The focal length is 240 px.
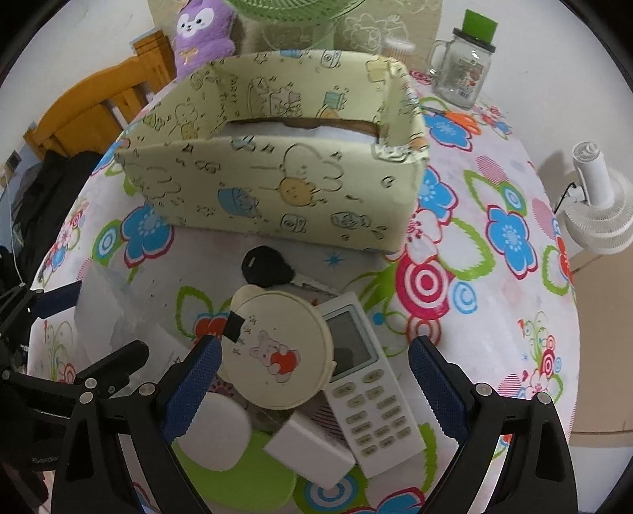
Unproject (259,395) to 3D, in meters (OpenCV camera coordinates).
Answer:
(-0.033, 0.075, 0.130)

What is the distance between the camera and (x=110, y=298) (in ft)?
0.565

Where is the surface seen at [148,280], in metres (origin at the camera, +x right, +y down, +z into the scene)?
(-0.146, 0.009, 0.179)

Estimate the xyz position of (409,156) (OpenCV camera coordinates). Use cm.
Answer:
(4.2, -5.0, 9.3)

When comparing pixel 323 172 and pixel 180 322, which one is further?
pixel 180 322

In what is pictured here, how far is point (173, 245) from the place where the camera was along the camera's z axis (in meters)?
0.191

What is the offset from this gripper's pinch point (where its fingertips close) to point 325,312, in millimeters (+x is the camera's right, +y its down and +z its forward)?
(6, -10, 21)

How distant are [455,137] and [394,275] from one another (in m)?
0.230

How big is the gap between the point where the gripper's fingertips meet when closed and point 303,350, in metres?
0.011

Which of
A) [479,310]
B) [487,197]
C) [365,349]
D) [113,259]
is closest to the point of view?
[365,349]

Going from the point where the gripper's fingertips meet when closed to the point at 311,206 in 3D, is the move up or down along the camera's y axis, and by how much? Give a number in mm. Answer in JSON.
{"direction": "up", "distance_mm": 73}

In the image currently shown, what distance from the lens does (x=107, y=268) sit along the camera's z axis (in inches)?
7.25

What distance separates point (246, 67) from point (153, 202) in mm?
155

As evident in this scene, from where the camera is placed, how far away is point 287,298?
0.143m

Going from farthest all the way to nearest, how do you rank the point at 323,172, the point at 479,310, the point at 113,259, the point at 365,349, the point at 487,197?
the point at 487,197
the point at 113,259
the point at 479,310
the point at 365,349
the point at 323,172

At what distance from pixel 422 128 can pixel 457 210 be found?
0.129 meters

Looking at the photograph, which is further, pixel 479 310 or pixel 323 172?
pixel 479 310

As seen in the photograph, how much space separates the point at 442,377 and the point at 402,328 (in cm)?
8.9

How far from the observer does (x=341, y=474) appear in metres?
0.097

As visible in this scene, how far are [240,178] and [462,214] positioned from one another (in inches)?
7.80

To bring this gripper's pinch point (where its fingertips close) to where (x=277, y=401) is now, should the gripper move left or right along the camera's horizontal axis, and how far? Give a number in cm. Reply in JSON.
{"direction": "left", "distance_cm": 2.3}

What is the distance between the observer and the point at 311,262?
18.2 centimetres

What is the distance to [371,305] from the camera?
170 millimetres

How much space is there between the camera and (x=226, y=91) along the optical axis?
0.195m

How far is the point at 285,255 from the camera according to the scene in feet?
0.606

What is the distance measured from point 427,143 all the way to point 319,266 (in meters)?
0.114

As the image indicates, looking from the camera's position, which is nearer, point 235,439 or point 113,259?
point 235,439
